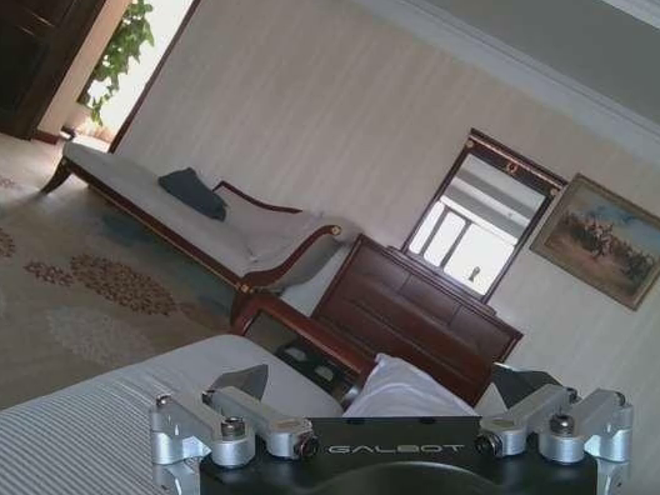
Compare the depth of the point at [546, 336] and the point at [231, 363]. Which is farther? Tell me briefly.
The point at [546, 336] sits farther back.
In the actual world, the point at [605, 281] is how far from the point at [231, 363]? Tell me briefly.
roughly 2.77 metres
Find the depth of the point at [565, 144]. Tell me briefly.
Roughly 3.24 metres.
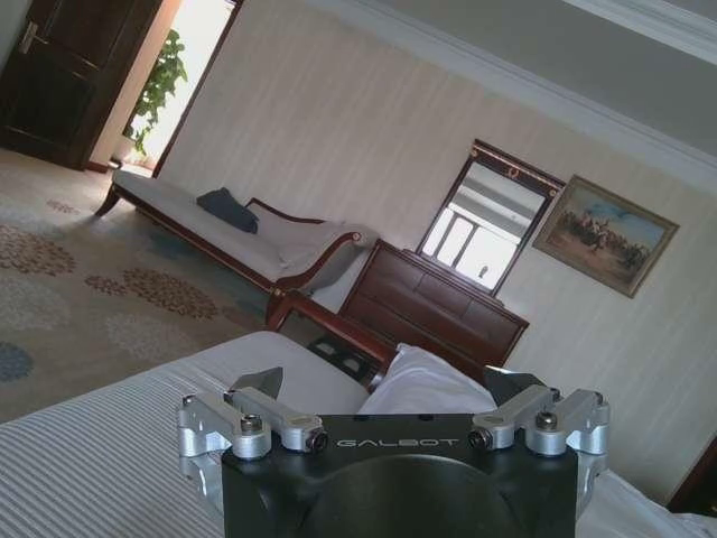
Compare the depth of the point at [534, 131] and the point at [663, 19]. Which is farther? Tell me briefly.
The point at [534, 131] sits farther back.
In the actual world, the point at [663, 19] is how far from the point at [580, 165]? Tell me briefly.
roughly 1.11 metres
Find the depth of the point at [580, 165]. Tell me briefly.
Roughly 3.20 metres.
